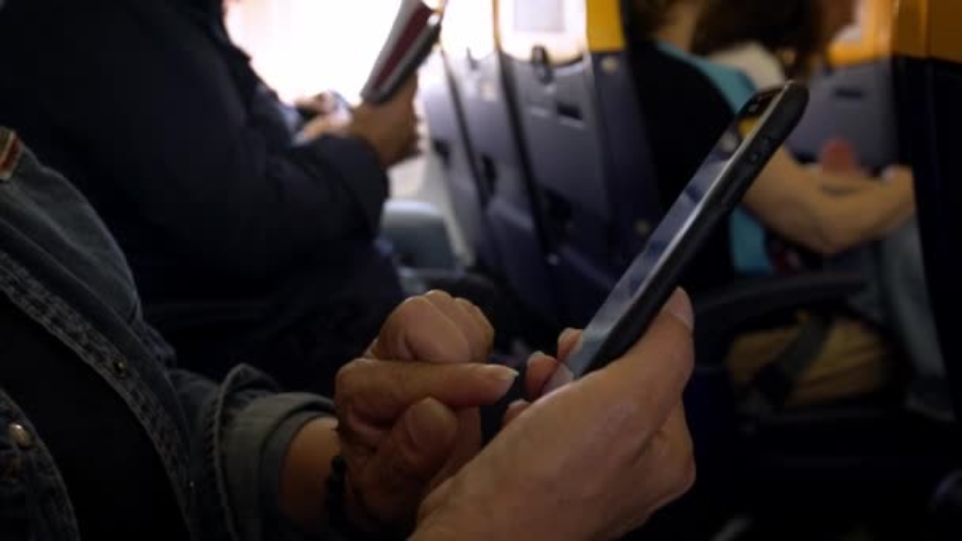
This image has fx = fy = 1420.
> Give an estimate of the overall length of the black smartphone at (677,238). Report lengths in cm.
Approx. 14.5 cm.
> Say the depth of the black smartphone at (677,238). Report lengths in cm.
Approx. 43.2 cm.
